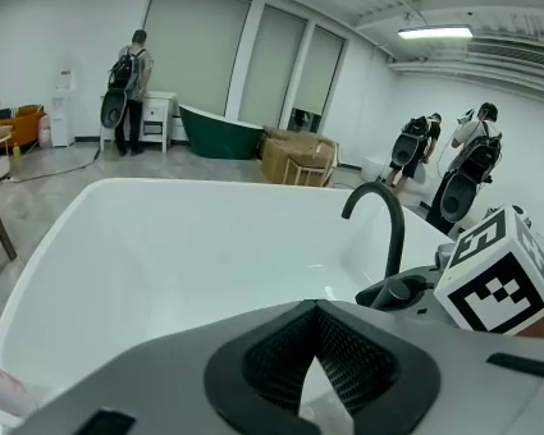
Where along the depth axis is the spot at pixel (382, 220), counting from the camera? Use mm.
around 1067 millimeters
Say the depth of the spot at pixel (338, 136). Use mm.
around 3700 millimeters
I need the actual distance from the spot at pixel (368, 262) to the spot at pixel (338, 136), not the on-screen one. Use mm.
around 3399 millimeters
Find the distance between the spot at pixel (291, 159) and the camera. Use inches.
around 83 inches
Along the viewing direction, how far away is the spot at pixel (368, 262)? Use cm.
around 108 centimeters
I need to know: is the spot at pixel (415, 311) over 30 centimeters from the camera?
no
